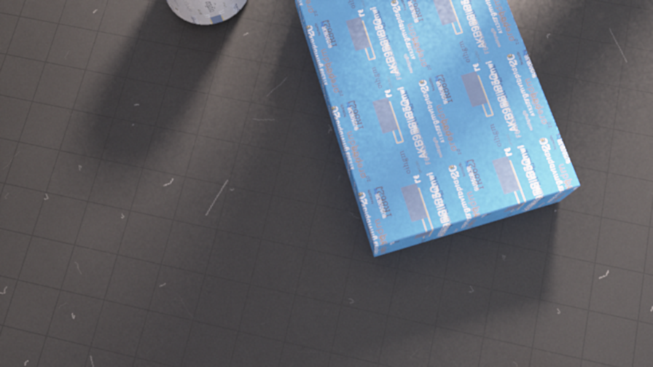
**Question:** The spot at (499,201) — depth? (in cm)
**Answer:** 50.5cm or so.

**Question:** The spot at (433,78) — depth? (in cm)
**Answer:** 53.0cm or so.

**Question:** The spot at (511,242) — depth? (in cm)
**Answer:** 55.4cm or so.

**Question:** The spot at (382,211) — depth? (in cm)
**Answer:** 50.8cm or so.

**Question:** The spot at (563,133) — depth? (in cm)
**Answer:** 57.2cm or so.

**Question:** The spot at (444,119) — depth? (in cm)
**Answer:** 52.2cm or so.

**Question:** The spot at (321,56) is how far from the camera? (in cm)
**Answer:** 54.0cm or so.

